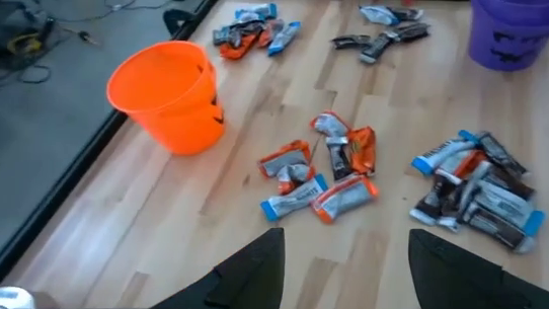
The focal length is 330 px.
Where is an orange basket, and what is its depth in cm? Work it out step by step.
Position in the image: (163, 81)
Edges: (132, 56), (224, 130)
Apparent span = √((224 - 132)² + (130 - 56)²) = 118 px
True span ≈ 17.0 cm
Distance from the camera = focal length × true span / apparent span = 330 × 17.0 / 118 = 47.5 cm
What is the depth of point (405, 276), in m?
0.376
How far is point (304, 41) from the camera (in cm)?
63.3
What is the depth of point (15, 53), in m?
2.359
